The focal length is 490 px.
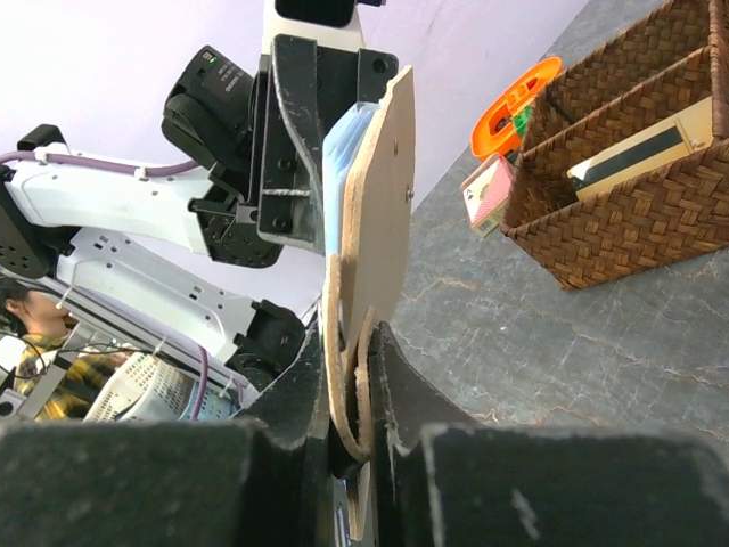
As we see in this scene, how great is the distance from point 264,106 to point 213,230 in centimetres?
15.1

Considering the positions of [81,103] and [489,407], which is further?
[81,103]

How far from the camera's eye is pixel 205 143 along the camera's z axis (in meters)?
0.326

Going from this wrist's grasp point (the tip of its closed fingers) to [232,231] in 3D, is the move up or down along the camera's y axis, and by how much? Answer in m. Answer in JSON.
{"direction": "up", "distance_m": 0.049}

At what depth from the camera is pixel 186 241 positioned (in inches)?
15.79

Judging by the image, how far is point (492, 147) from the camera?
1.975ft

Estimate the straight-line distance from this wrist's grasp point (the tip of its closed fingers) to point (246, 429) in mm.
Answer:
116

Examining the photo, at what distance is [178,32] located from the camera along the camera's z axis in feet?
2.281

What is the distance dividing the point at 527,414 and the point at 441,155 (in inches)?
21.68

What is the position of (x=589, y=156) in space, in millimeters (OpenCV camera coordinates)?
(178, -92, 390)

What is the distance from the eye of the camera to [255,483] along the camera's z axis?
32 mm

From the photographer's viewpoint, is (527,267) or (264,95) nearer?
(264,95)

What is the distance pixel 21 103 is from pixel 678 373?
84.3cm

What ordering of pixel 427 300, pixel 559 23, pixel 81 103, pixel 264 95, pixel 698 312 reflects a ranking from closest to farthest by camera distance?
pixel 264 95, pixel 698 312, pixel 427 300, pixel 81 103, pixel 559 23

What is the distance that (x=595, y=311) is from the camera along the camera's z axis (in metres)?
0.360

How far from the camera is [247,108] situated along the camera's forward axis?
1.031ft

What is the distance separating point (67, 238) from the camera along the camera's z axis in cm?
46.9

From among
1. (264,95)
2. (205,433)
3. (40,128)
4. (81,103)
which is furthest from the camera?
(81,103)

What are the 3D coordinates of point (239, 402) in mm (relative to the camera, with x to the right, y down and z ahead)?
(-224, 232, 880)

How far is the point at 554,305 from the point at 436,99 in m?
0.493

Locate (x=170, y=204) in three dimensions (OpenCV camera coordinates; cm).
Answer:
(-15.2, -5.4, 38.4)

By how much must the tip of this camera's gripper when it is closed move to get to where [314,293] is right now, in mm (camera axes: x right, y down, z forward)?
(-87, 19, 746)

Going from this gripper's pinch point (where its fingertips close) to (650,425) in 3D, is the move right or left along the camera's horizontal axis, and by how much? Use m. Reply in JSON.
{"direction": "right", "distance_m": 0.166}

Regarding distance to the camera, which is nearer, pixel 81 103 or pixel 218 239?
pixel 218 239

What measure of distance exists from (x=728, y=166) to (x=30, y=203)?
0.506m

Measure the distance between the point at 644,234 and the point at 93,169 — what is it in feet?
1.399

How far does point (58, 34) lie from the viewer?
2.200 ft
